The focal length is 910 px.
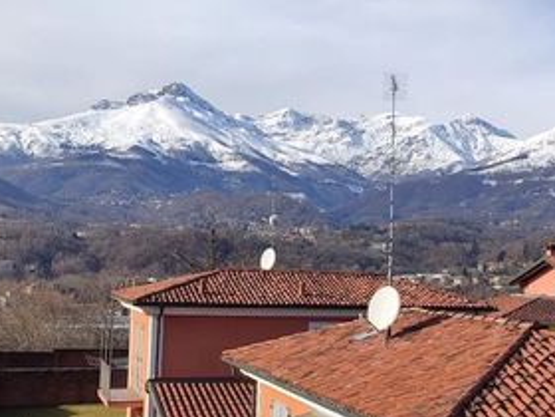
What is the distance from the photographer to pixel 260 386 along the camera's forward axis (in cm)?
1348

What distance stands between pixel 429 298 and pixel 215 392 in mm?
6113

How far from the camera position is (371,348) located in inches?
454

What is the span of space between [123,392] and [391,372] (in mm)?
16950

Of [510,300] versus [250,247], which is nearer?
[510,300]

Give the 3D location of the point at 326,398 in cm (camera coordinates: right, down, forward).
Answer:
(51, 201, 962)

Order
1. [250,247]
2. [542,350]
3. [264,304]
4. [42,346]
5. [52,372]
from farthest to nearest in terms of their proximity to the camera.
[250,247]
[42,346]
[52,372]
[264,304]
[542,350]

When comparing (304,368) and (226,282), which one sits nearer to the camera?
(304,368)

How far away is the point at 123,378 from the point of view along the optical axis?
29382 millimetres

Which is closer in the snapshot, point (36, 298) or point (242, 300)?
point (242, 300)

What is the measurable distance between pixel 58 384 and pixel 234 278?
16.8 meters

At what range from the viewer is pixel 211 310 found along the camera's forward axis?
2291cm

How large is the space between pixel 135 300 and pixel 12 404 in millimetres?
17281

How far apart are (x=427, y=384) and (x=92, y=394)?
1254 inches

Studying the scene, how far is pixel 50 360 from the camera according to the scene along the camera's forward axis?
140 ft

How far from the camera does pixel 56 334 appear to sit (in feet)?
177

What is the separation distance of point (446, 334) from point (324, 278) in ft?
46.5

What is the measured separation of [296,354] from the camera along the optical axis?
41.0ft

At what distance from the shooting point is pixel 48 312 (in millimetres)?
56572

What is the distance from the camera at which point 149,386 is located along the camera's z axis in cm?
2152

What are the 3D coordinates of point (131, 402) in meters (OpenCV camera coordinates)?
(-3.89, 5.24, 25.11)

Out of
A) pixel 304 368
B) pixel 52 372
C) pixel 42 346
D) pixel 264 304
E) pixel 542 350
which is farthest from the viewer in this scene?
pixel 42 346

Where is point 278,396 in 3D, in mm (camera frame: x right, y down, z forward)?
(17, 2531, 12302)
